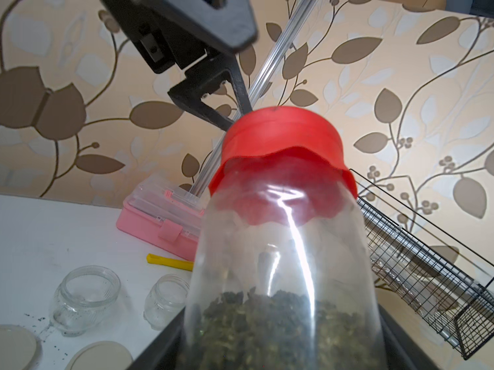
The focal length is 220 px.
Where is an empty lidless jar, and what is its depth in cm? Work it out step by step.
Location: (84, 300)
Edges: (63, 279), (104, 319)
Size in pixels = √((104 - 63)² + (319 - 279)²) = 57 px
True size ≈ 8.8 cm
Depth = focal length · true size / size in pixels = 220 · 8.8 / 57 = 34.0 cm
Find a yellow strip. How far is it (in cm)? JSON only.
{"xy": [167, 262], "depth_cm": 59.9}
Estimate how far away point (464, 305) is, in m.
0.459
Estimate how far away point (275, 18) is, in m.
0.790
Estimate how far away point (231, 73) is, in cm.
21.0
